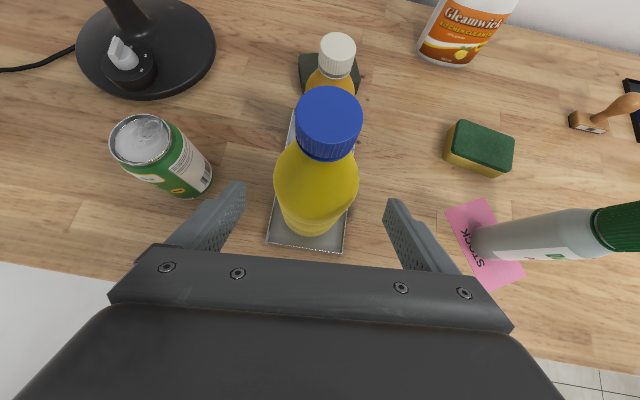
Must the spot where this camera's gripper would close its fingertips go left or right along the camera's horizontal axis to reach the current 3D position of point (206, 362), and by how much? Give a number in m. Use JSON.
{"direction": "left", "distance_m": 0.021}

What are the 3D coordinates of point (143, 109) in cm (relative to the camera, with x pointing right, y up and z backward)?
(-27.3, 14.0, -35.0)

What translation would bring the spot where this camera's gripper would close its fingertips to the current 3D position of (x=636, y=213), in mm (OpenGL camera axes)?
(247, -9, -11)

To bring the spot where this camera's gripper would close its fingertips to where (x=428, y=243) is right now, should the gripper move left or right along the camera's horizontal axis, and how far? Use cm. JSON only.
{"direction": "right", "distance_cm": 5.8}

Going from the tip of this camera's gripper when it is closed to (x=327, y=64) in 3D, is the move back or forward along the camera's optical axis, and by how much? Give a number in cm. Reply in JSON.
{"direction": "forward", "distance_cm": 3.4}

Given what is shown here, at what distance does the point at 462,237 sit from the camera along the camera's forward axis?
339mm

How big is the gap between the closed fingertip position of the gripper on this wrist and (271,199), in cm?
17.9

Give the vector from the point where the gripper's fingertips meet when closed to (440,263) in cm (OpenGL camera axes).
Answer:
(5.7, -2.7, 6.1)

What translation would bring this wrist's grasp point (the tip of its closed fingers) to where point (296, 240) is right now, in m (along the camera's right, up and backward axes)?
(-0.030, -0.055, -0.152)

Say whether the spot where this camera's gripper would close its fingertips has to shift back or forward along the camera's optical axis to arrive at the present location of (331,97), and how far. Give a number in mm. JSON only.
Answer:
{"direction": "back", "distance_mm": 45}

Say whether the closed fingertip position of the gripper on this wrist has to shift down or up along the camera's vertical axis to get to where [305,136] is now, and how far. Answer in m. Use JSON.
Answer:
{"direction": "up", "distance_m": 0.033}

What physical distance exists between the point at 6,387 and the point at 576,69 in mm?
1475

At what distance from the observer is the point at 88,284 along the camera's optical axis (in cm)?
71.3

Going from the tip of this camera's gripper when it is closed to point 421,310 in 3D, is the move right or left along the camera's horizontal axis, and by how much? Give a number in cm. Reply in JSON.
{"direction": "right", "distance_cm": 3.1}

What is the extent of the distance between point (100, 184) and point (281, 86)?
302 millimetres

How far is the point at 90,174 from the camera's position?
1.037 ft

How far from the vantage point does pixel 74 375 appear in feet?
0.136

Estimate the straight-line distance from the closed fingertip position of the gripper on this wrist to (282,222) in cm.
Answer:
16.7

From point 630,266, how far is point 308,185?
0.540 metres

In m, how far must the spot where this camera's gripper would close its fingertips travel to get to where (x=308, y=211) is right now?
0.021
